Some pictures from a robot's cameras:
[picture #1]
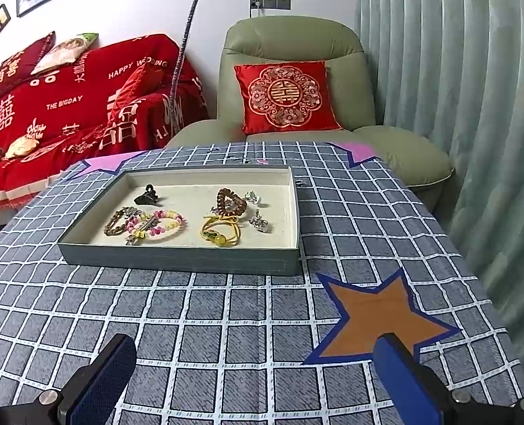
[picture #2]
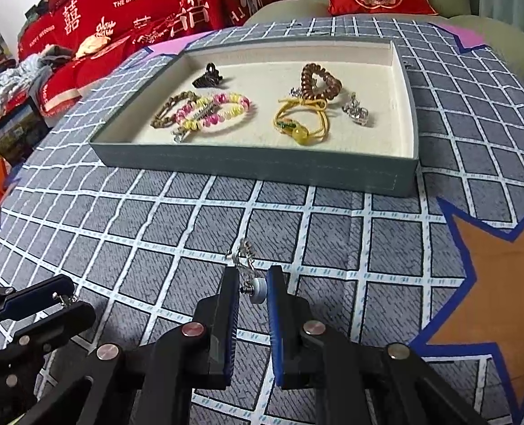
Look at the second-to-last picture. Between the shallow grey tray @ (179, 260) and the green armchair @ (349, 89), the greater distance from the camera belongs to the green armchair.
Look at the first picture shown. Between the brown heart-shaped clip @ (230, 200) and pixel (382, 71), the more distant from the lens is pixel (382, 71).
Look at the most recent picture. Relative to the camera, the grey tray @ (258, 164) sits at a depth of 190 millimeters.
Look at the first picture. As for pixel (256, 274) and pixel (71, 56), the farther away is pixel (71, 56).
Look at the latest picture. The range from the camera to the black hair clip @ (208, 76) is 297 millimeters.
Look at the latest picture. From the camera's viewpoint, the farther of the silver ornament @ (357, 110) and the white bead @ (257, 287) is the silver ornament.
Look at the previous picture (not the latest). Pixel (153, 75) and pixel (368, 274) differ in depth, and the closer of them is pixel (368, 274).
